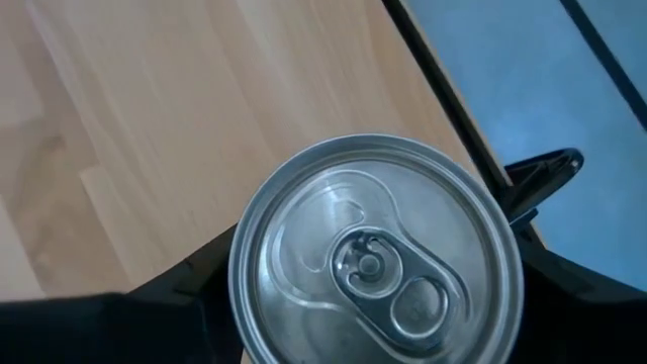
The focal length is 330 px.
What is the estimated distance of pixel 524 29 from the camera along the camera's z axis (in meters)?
1.230

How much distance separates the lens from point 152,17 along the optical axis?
0.196 metres

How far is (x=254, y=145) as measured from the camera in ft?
0.630

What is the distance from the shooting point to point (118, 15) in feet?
0.634

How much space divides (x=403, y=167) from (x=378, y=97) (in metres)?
0.130

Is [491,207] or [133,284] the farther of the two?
[133,284]

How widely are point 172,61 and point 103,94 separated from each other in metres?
0.043

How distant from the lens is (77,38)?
0.189 m

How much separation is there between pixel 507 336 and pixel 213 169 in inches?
6.34

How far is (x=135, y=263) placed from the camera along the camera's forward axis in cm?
21.5

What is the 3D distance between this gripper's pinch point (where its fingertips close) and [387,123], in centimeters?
11.3

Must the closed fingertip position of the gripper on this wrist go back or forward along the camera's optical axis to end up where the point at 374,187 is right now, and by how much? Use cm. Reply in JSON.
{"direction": "back", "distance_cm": 2.5}

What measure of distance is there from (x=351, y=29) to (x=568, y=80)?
1.392 m

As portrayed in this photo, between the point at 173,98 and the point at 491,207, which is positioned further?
the point at 173,98

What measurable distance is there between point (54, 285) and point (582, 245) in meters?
1.476

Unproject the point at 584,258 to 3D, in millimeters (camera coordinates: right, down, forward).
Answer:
(934, 270, 1171)

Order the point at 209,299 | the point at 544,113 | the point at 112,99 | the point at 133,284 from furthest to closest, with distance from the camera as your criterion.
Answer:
the point at 544,113 > the point at 133,284 > the point at 112,99 > the point at 209,299

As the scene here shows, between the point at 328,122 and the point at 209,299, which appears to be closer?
the point at 209,299

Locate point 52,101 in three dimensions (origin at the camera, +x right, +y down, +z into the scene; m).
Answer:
(-0.188, -0.056, 0.224)

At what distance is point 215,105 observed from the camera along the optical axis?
19.3 cm

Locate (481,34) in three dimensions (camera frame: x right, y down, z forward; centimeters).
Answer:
(57.8, -54.9, 120.6)

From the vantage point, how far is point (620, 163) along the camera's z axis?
1.221 meters

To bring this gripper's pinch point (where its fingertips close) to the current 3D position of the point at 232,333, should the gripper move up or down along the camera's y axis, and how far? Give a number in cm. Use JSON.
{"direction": "down", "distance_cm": 1.8}

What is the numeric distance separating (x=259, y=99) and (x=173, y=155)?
5.9 centimetres

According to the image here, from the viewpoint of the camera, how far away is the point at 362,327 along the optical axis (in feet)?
0.242

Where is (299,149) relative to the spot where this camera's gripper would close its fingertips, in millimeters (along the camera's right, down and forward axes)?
(-26, -39, 86)

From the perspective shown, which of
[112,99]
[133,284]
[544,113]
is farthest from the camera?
[544,113]
